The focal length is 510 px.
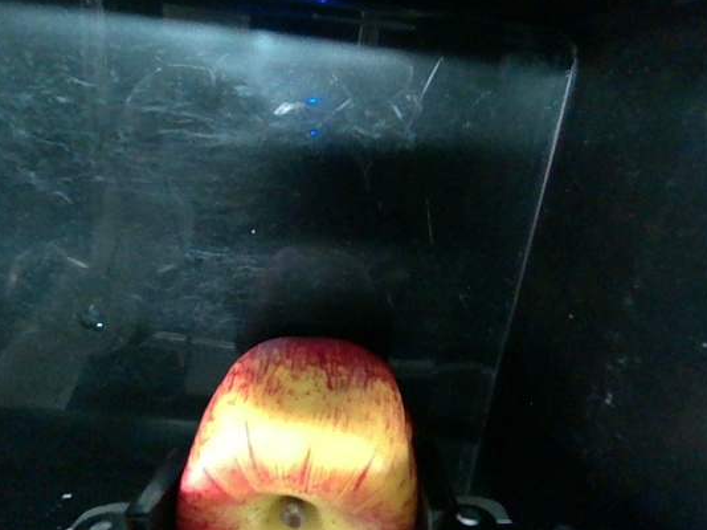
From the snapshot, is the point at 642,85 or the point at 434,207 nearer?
the point at 642,85

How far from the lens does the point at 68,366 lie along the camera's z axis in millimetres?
184

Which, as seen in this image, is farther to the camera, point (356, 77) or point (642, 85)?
point (356, 77)

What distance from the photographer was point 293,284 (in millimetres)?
177

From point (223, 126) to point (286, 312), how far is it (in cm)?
6.6

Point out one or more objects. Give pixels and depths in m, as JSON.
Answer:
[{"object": "apple", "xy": [297, 473], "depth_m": 0.124}]

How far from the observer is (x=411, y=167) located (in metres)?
0.17

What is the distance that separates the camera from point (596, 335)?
13.7cm

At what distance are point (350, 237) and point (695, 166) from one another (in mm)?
97

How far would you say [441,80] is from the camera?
156 millimetres

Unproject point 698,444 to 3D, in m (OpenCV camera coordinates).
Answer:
(0.067, 0.035, 0.101)

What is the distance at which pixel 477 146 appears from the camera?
164 millimetres

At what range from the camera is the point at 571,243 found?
15.2 cm

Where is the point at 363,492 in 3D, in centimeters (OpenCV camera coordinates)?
(0.2, 5.6, 12.6)

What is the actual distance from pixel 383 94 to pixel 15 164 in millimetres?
118

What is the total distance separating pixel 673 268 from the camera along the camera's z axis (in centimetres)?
11.2

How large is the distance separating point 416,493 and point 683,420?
66 mm
